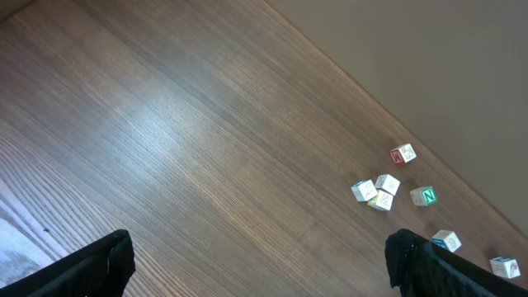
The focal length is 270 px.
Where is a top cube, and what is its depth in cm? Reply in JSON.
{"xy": [402, 153], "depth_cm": 52.6}
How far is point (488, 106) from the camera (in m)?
0.443
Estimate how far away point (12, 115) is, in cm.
42.6
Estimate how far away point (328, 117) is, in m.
0.543
